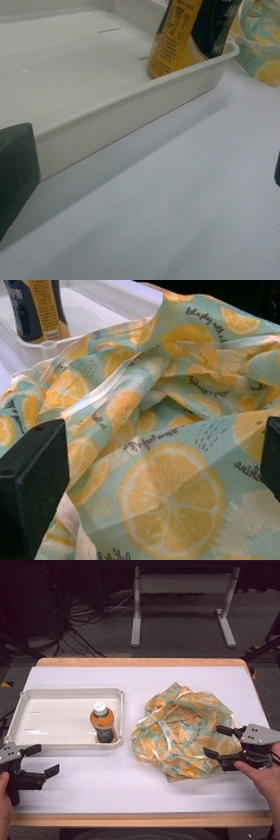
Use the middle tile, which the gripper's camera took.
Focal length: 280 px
Q1. Which of the bag at pixel 172,454 and point 279,303 is the camera farther from?
A1. point 279,303

Q2. For this image, determine the depth of the fabric at pixel 161,493. In inches, please.
A2. 5.1 in

Q3. Tell me by how much point 157,293 is farther from the camera than point 245,525. In inches, please.
A3. 18.2 in

Q4. camera to point 207,520 distance pls
In inches, please.
A4. 4.7 in

Q5. Distance of point 72,306 from the lens in inches?
A5. 19.6 in

Q6. Which is nearer to the camera, would you say: point 270,507 or point 200,381?
A6. point 270,507

Q7. The fabric at pixel 161,493 to point 245,525, how far in inches?
A7. 1.5 in

